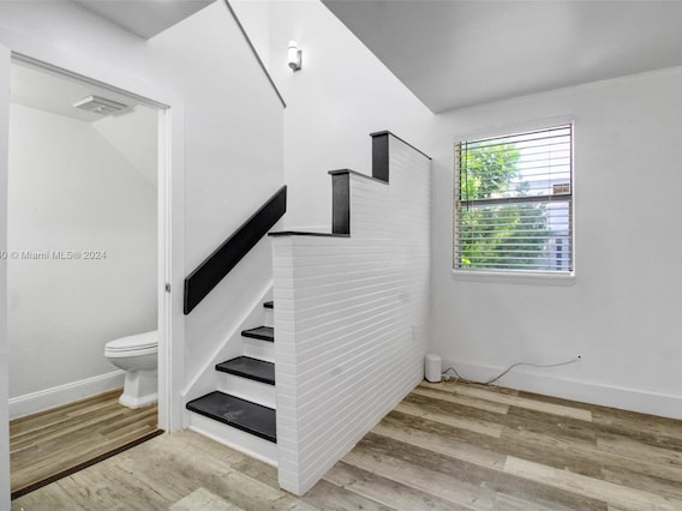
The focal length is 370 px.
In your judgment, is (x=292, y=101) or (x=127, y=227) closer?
(x=127, y=227)

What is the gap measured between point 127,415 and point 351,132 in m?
2.96

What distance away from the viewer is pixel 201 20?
2488mm

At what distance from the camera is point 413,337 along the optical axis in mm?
2943

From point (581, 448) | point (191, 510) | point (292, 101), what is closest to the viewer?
point (191, 510)

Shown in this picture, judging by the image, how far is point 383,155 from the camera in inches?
100

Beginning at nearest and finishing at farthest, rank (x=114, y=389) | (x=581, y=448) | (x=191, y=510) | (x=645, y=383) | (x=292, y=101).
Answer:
(x=191, y=510) → (x=581, y=448) → (x=645, y=383) → (x=114, y=389) → (x=292, y=101)

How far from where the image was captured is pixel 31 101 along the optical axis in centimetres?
258

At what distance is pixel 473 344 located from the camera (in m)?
3.08

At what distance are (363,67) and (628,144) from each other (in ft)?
7.27

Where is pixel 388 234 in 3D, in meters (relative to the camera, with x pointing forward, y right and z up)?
(2.55, 0.32, 0.14)

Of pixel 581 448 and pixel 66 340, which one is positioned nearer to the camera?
pixel 581 448

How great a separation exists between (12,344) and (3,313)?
1.43m

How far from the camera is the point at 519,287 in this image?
2.89 meters

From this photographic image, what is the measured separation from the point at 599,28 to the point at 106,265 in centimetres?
372

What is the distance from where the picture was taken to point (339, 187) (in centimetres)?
213

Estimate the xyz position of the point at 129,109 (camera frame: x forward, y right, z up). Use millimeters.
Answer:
(2736, -1566, 1077)

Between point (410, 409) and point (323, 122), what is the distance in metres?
2.74

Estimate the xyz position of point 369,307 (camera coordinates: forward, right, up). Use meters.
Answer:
(2.32, 0.17, -0.32)

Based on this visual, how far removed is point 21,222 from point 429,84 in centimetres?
306

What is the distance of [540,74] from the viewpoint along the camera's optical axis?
2.49m

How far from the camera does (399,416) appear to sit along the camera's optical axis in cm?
249

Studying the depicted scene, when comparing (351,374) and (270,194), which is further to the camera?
(270,194)
